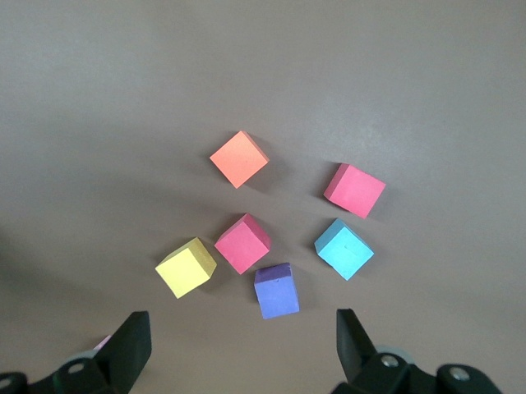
Query: Is the pink block @ <245, 242> less than 20 centimeters from the gripper's fingertips?
Result: no
Query: sideways + vertical offset from gripper axis to the orange block @ <240, 158>
No need to be exact. Use a full sentence.
Result: Relative to where the gripper currently aims, the orange block @ <240, 158> lies 2 centimeters left and 8 centimeters up.
Query: How far must I push the gripper forward so the fingertips line up with the purple block @ <274, 285>? No need to be exact. Use a full sentence.
Result: Along the gripper's pointing direction, the purple block @ <274, 285> lies ahead of the fingertips by 31 centimeters.
Query: How far ahead along the tool axis is the orange block @ <240, 158> from the TCP? No need to be exact. Use a full sentence.
Result: Along the tool axis, the orange block @ <240, 158> sits beyond the tool tip by 29 centimeters.
Query: How much further along its pointing direction must the tool tip go to reach the level of the yellow block @ <186, 267>? No need to be exact. Use a full sentence.
Result: To be level with the yellow block @ <186, 267>, the gripper must still advance 31 centimeters.
Query: In this image, how far are the gripper's fingertips from the light blue block @ <346, 252>? No need to be exact. Use a full sentence.
Result: From the end effector fingertips to the light blue block @ <346, 252> it is 33 centimeters.
